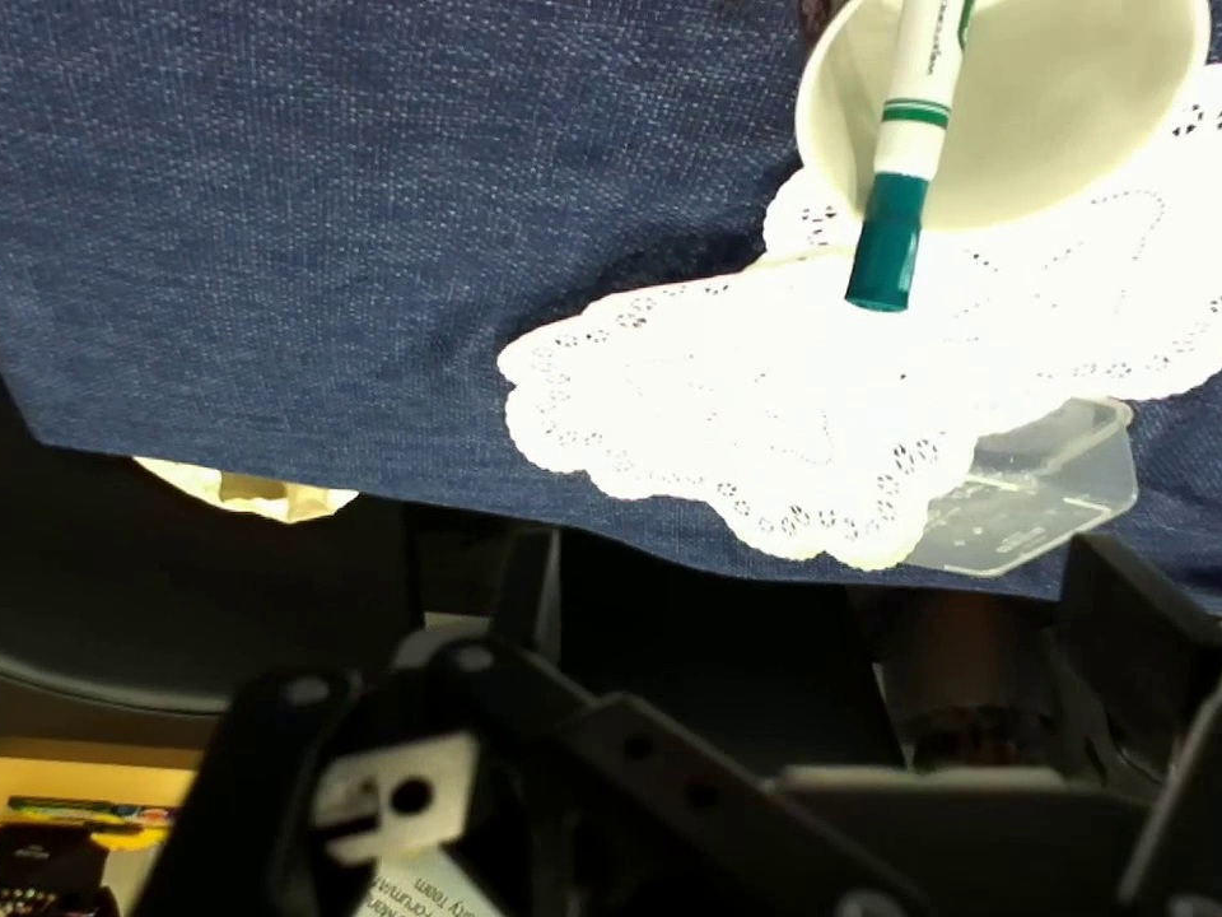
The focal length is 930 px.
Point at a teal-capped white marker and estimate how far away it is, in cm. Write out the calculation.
Pixel: (909, 148)
Opposite edges: (876, 146), (939, 158)
Apparent size = √((939 − 876)² + (158 − 146)²) = 64 px
True size ≈ 1.6 cm
Depth = focal length × true size / apparent size = 930 × 1.6 / 64 = 23.2 cm
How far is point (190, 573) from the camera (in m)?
0.803
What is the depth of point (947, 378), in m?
0.473
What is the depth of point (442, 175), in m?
0.367
